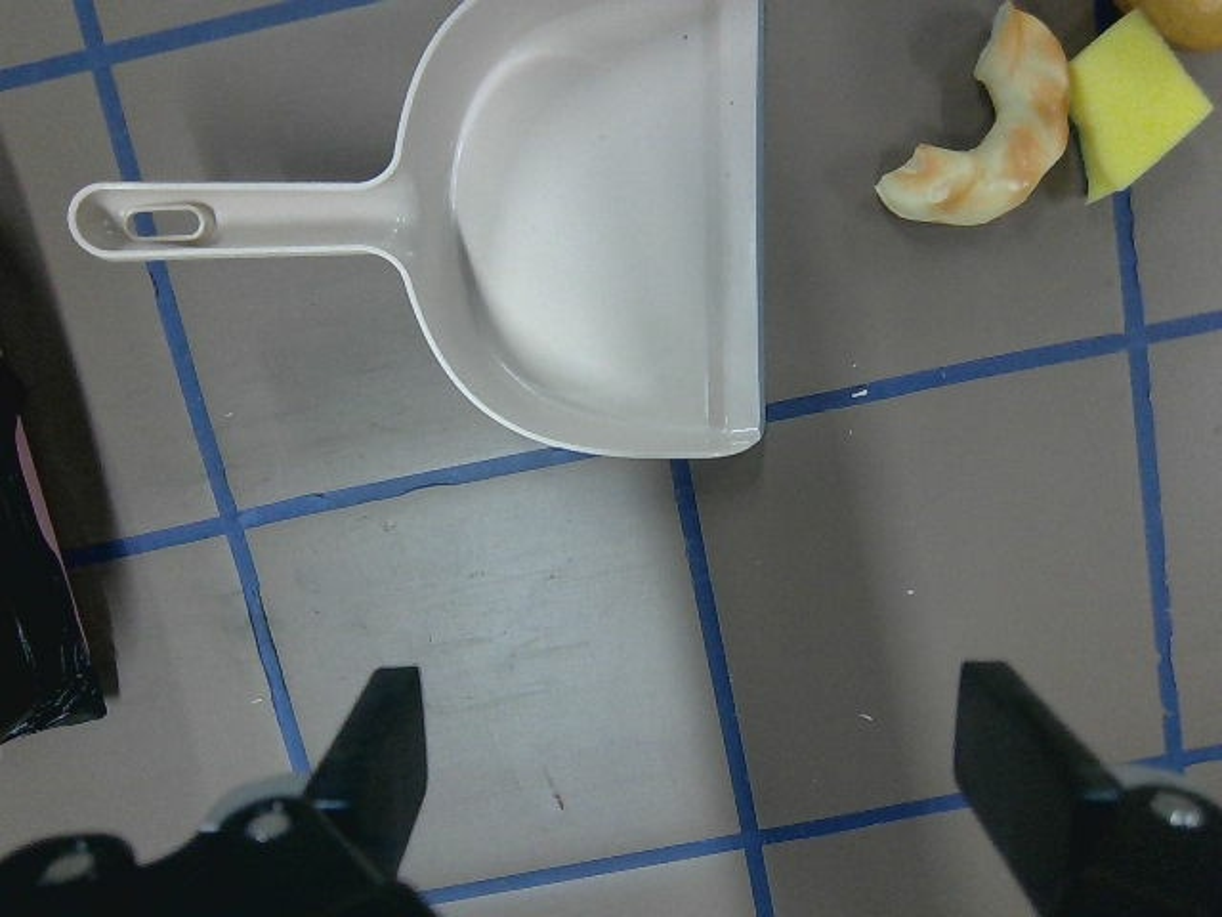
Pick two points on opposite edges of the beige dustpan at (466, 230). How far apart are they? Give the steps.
Physical span: about 29.9 cm
Edges: (69, 230), (757, 230)
Span in the image = 757 - 69 = 688 px
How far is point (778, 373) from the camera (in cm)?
45.8
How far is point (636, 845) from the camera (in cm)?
50.3
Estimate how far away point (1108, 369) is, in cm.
45.6
